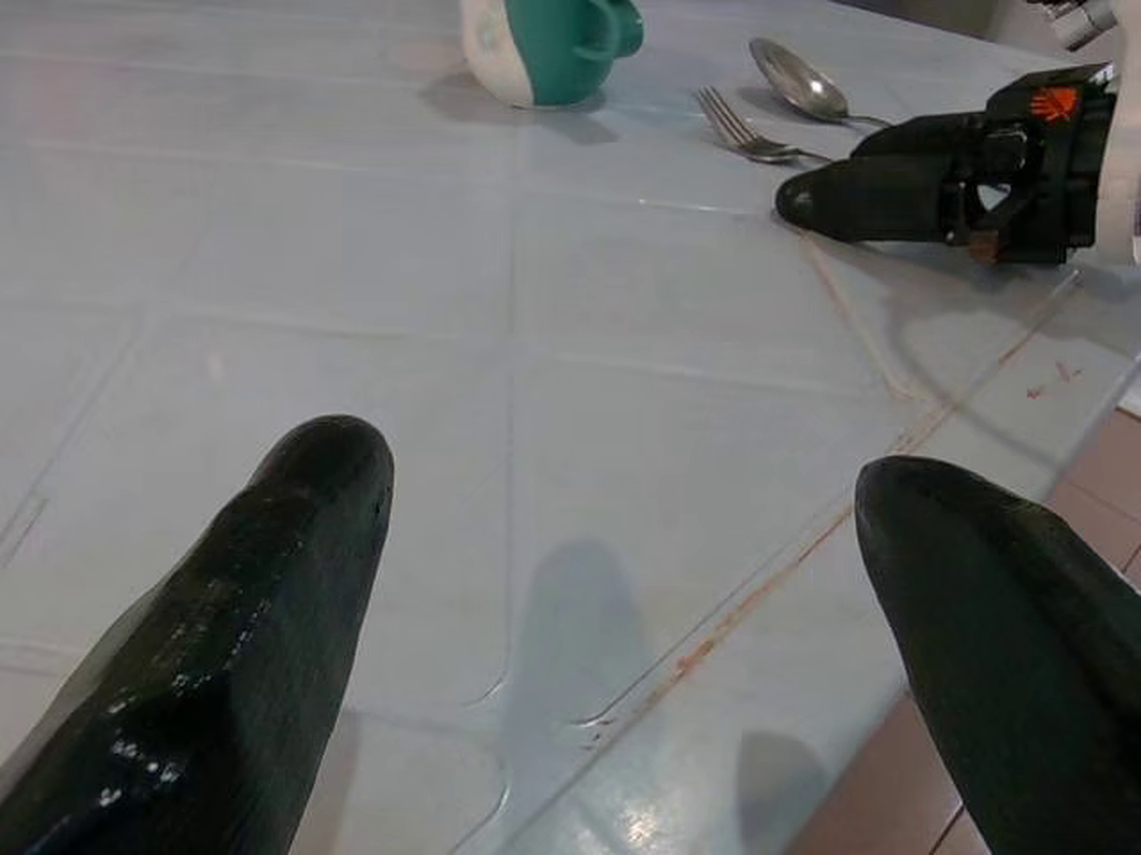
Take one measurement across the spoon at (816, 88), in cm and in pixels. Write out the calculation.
True span ≈ 2.1 cm
Opposite edges: (800, 110), (826, 76)
Apparent span = sqrt((826 - 800)^2 + (110 - 76)^2) = 43 px
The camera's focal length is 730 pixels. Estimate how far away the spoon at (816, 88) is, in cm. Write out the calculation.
Depth = focal length * true span / apparent span = 730 * 2.1 / 43 = 35.7 cm
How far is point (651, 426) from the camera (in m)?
0.20
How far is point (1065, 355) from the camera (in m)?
0.23
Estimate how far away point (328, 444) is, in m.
0.09
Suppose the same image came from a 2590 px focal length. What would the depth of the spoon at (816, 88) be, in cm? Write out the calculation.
Depth = focal length * true span / apparent span = 2590 * 2.1 / 43 = 126.5 cm
